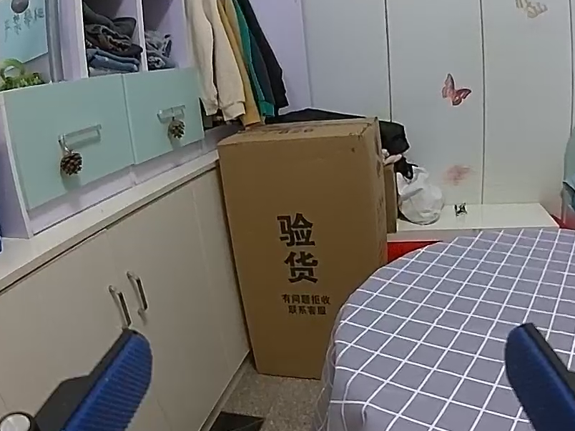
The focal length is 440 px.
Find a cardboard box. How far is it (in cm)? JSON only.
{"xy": [305, 193], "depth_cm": 123.4}
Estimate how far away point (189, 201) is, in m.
1.148
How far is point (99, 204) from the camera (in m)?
0.922
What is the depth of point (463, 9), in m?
1.616
